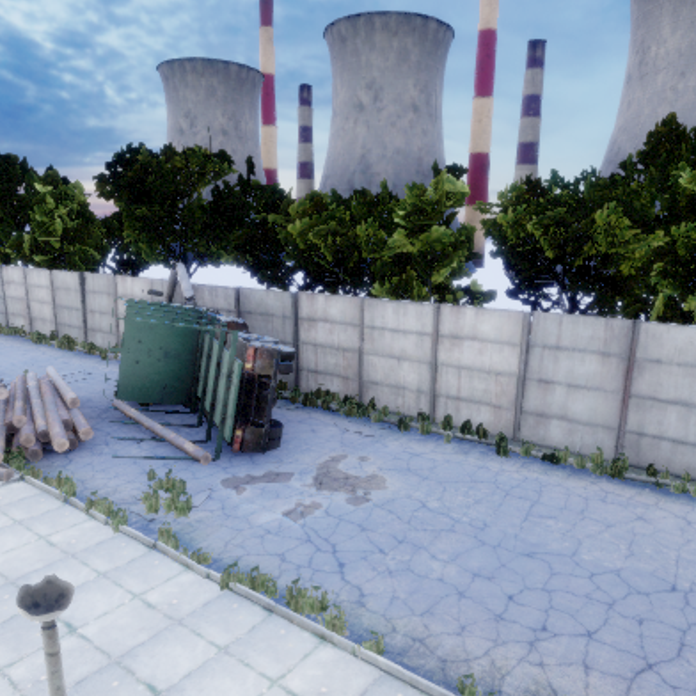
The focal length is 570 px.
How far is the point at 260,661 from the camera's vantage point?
7.44m

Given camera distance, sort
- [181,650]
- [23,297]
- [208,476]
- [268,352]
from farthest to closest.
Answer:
1. [23,297]
2. [268,352]
3. [208,476]
4. [181,650]

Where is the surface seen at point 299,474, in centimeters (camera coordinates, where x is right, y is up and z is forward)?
(-117, -313, 1364)

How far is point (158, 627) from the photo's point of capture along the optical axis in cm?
811

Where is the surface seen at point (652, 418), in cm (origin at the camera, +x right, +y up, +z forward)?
(761, -180, 1390)

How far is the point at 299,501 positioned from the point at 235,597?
351cm

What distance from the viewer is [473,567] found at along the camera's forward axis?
9.71 meters

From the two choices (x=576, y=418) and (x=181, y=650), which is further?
(x=576, y=418)

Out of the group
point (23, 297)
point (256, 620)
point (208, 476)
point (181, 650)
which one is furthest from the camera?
point (23, 297)

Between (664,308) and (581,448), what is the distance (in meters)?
5.10

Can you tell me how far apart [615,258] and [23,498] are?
17674 mm

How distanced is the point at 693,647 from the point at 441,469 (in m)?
6.93

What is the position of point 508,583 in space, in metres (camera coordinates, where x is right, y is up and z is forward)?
(2.70, -3.98, 9.24)

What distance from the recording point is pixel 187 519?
11.4 meters

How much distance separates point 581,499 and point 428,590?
5.20 meters

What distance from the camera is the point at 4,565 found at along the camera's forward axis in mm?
9689

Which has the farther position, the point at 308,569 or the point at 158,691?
the point at 308,569

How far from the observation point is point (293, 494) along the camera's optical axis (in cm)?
1255

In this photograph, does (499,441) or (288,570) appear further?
(499,441)

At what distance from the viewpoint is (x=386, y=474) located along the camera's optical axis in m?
13.7

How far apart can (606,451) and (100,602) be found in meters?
12.3

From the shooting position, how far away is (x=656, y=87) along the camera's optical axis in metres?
78.1

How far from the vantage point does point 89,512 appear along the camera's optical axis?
11441mm
